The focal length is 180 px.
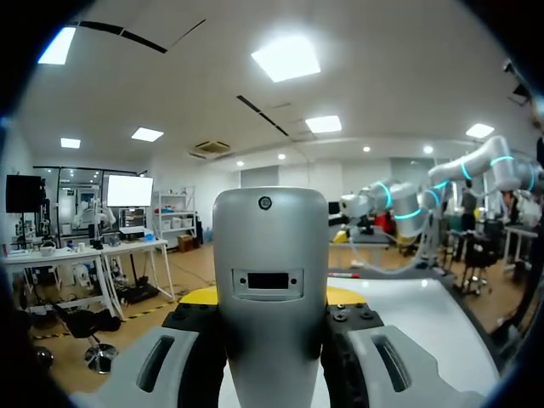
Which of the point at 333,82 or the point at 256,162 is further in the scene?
the point at 256,162

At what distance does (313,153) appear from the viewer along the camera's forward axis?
4538 mm

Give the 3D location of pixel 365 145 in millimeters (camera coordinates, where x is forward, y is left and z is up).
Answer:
(3776, -2162, 1567)

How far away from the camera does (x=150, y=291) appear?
5.569ft

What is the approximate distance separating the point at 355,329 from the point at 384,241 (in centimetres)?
168.1

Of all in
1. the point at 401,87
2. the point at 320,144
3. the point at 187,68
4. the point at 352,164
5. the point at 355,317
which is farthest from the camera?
the point at 352,164

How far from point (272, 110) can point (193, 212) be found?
348.5 centimetres

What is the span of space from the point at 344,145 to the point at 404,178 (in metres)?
1.980

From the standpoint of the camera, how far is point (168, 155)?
4160mm

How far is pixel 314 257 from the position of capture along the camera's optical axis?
0.069 meters

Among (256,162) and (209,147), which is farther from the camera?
(256,162)

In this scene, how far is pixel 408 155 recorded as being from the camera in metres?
3.829

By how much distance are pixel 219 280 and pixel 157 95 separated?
2774 mm

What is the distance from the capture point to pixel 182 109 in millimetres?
2187

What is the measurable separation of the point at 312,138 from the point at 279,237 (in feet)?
13.767

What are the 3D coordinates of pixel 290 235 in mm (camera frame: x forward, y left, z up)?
(67, -5, -9)

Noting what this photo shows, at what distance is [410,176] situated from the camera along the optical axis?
3888 millimetres

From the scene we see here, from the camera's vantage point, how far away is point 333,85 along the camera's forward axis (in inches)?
73.68

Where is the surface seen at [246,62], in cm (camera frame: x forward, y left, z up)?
(144.8, 33.1, 161.3)

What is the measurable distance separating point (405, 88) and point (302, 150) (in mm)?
3047

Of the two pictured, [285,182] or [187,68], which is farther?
[285,182]

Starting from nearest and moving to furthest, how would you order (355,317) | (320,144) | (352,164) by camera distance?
1. (355,317)
2. (320,144)
3. (352,164)

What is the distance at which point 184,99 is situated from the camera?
193.1 centimetres
